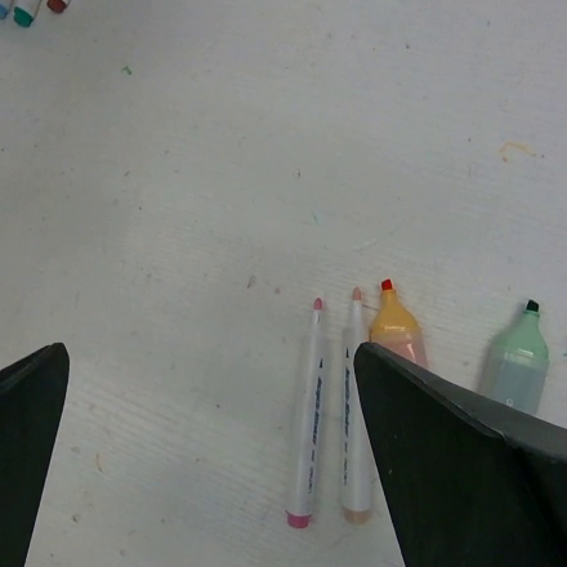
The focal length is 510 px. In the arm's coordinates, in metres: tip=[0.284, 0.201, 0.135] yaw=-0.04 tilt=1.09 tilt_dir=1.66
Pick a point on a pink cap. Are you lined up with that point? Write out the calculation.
Pink cap: pixel (298, 522)
Where the gripper would land if lowered straight down: (270, 352)
Error right in the image ~ 0.011 m
Error up in the image ~ -0.082 m
Image right, in the arm's axes = (cos(yaw), sin(yaw)) = (cos(-0.04), sin(-0.04)) = (0.999, -0.040)
Image up, in the arm's axes = (-sin(yaw), cos(yaw)) = (0.040, 0.999)
Move = error right * image right + error up * image up = 0.011 * (0.999, -0.040) + (-0.082) * (0.040, 0.999) = (0.008, -0.082) m
New position = tip + move = (0.284, 0.201) + (0.008, -0.082) = (0.292, 0.119) m
Length of the move = sqrt(0.008**2 + (-0.082)**2) = 0.082 m
Lined up (within 0.02 m)? 0.082 >= 0.02, so no
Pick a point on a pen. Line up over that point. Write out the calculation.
Pen: pixel (309, 393)
Where the gripper would land if lowered straight down: (270, 352)
Error right in the image ~ 0.019 m
Error up in the image ~ -0.021 m
Image right, in the arm's axes = (cos(yaw), sin(yaw)) = (cos(-0.04), sin(-0.04)) = (0.999, -0.040)
Image up, in the arm's axes = (-sin(yaw), cos(yaw)) = (0.040, 0.999)
Move = error right * image right + error up * image up = 0.019 * (0.999, -0.040) + (-0.021) * (0.040, 0.999) = (0.018, -0.022) m
New position = tip + move = (0.284, 0.201) + (0.018, -0.022) = (0.302, 0.179) m
Length of the move = sqrt(0.018**2 + (-0.022)**2) = 0.028 m
Already lined up (within 0.02 m)? 0.028 >= 0.02, so no
